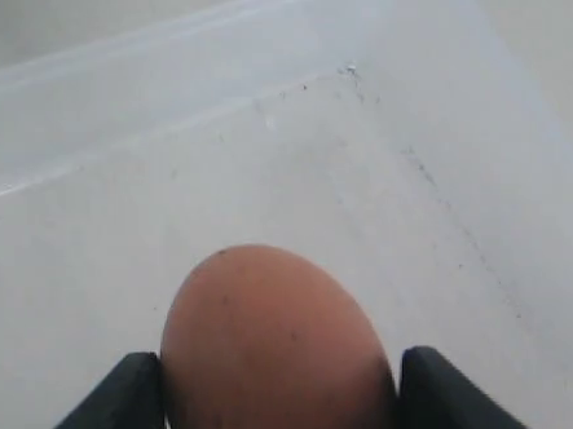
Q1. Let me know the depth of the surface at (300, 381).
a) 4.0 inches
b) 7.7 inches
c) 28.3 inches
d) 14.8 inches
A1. a

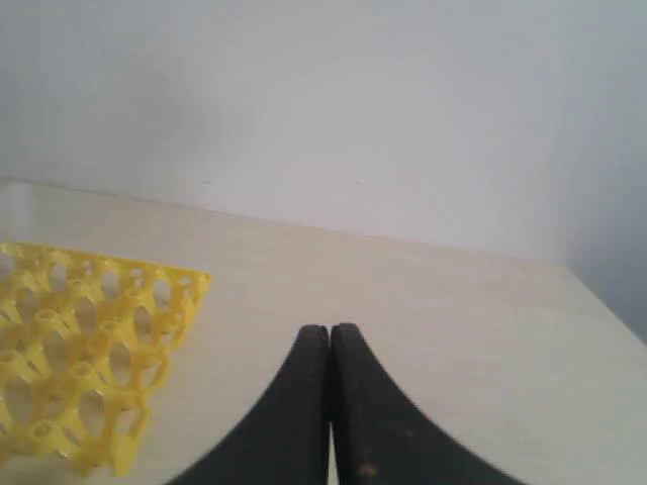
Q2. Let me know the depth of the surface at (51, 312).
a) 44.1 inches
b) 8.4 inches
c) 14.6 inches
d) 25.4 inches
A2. c

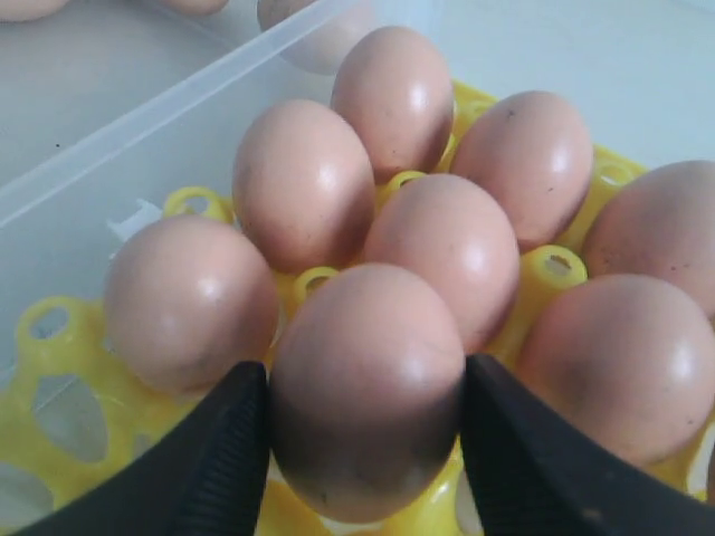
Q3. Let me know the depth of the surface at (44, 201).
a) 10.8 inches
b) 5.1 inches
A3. b

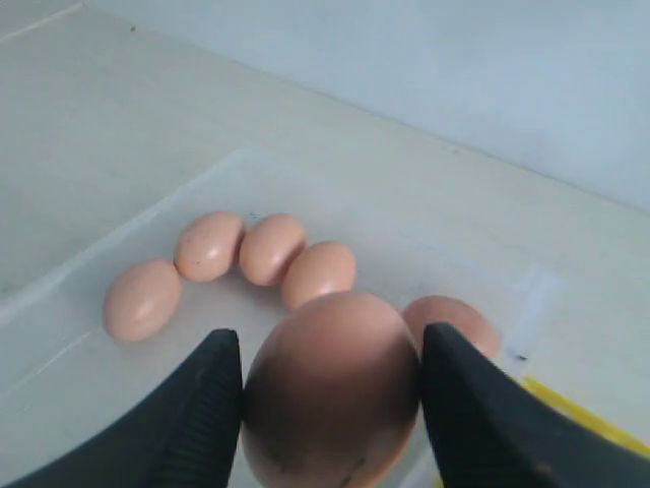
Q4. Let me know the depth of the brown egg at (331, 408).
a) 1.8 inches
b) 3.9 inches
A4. b

